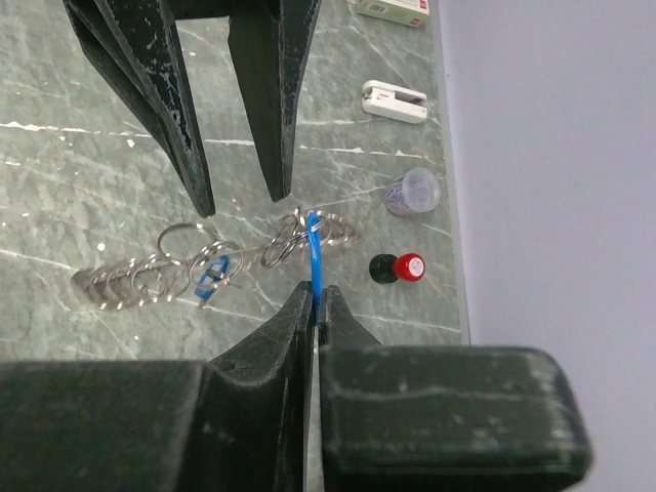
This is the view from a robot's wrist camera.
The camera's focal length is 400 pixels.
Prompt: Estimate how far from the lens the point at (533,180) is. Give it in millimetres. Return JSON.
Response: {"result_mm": 550}

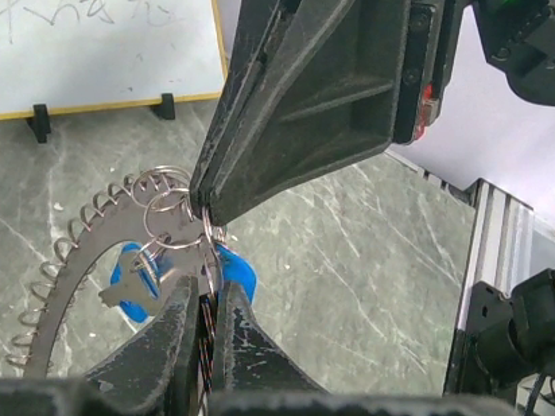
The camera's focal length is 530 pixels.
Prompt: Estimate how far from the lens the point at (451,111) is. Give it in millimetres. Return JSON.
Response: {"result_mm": 755}

